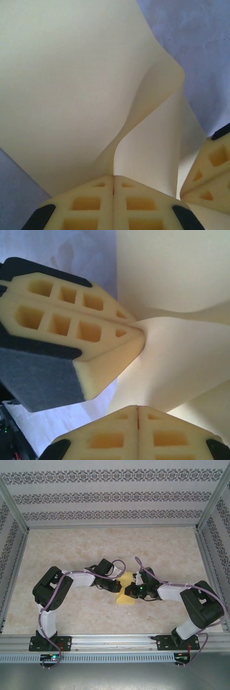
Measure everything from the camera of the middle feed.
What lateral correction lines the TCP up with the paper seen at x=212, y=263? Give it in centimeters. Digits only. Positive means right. +2.8
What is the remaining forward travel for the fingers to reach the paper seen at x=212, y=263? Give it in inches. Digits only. 0.6
